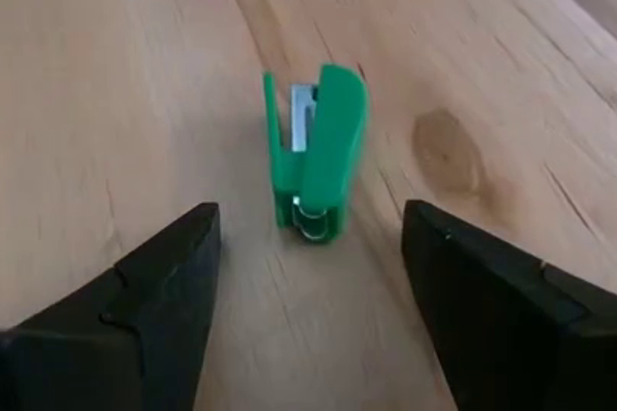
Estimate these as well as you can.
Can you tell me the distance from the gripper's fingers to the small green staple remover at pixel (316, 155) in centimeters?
1.6 centimeters.
